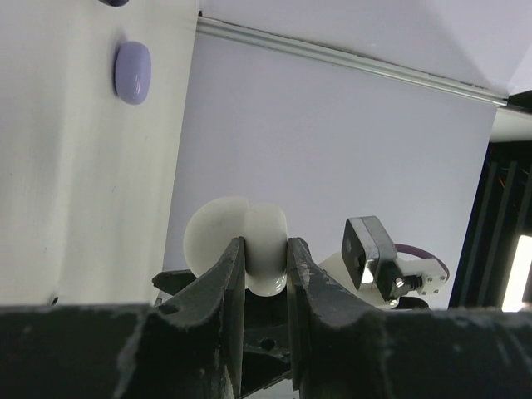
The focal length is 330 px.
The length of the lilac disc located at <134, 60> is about 0.047 m.
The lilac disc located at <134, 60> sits 0.247 m from the camera.
